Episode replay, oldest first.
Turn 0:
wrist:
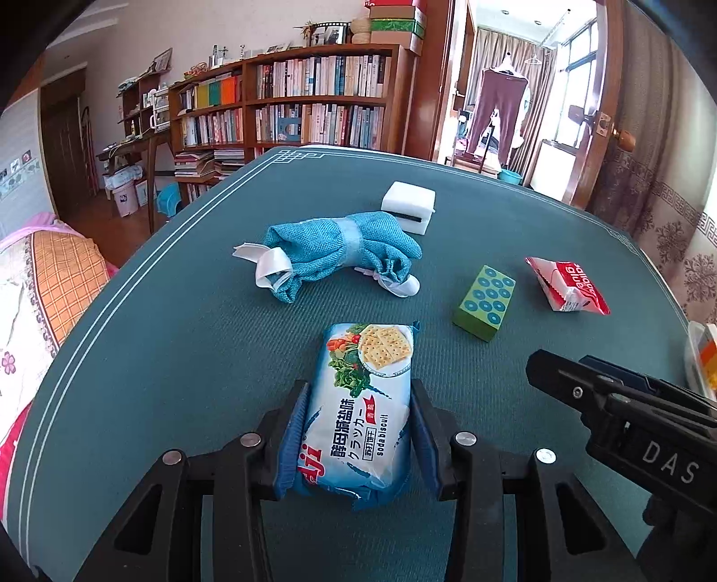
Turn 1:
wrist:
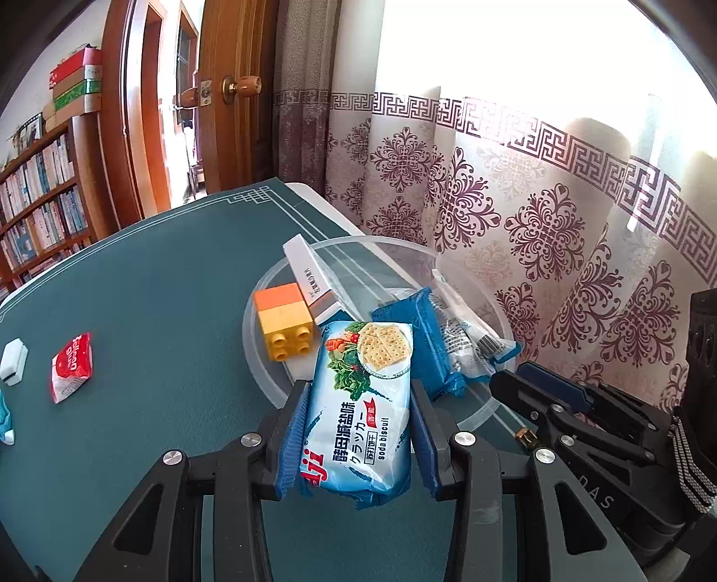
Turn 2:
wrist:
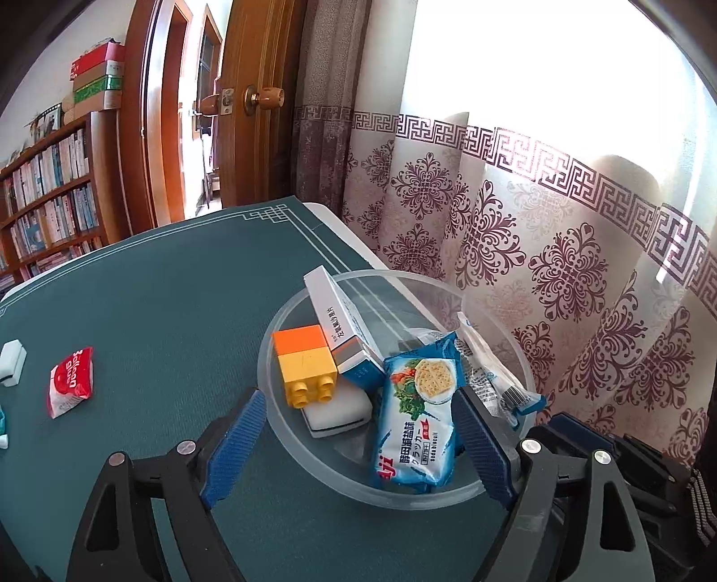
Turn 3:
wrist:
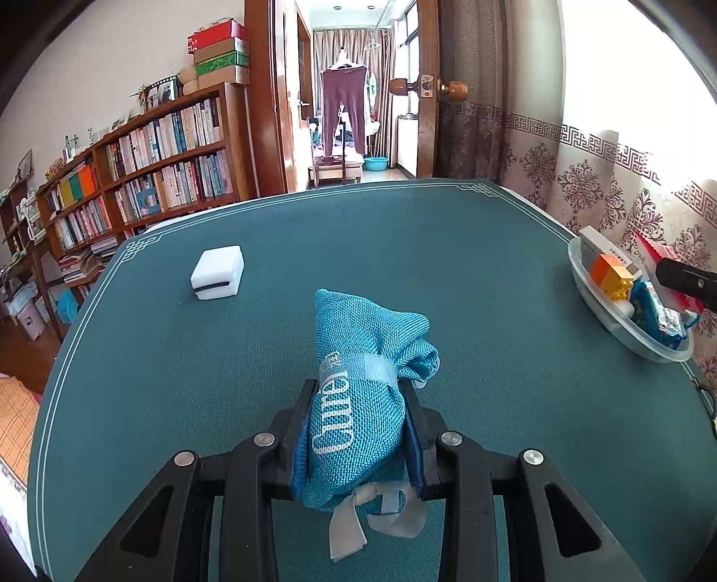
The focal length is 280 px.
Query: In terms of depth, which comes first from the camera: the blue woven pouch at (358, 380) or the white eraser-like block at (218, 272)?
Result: The blue woven pouch is the nearer one.
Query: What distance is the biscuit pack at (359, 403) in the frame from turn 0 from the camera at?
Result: Roughly 4.0 inches.
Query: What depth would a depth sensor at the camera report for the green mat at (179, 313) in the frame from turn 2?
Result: Roughly 9.8 inches.
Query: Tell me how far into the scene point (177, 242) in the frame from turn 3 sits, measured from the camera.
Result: That's 13.4 inches.
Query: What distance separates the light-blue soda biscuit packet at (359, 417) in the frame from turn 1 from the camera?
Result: Maybe 3.9 inches.
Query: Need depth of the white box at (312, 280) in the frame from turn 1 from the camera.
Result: I'd estimate 7.6 inches.
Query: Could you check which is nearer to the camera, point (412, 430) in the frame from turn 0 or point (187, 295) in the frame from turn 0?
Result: Closer: point (412, 430) in the frame from turn 0
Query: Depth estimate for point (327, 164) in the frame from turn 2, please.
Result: The camera is 28.4 inches from point (327, 164) in the frame from turn 2.
